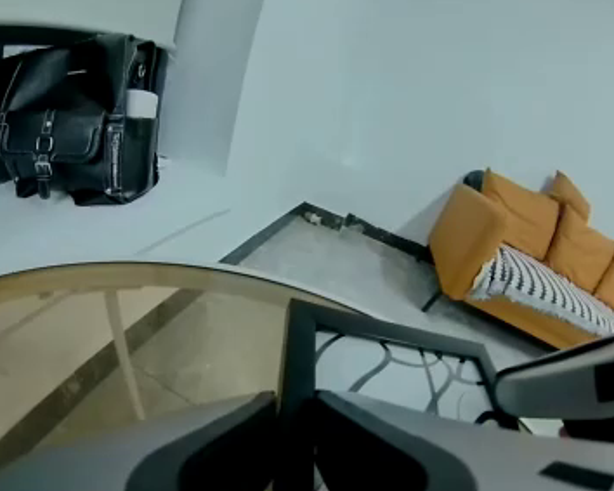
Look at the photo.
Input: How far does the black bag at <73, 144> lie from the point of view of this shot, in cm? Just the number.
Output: 30.4
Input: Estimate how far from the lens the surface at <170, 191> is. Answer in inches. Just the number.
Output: 20.4
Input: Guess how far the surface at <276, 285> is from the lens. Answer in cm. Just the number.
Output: 23.6
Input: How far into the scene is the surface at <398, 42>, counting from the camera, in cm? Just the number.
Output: 118.4
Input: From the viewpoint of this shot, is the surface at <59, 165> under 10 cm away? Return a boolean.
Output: false
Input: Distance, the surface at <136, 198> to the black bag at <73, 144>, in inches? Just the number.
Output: 5.6
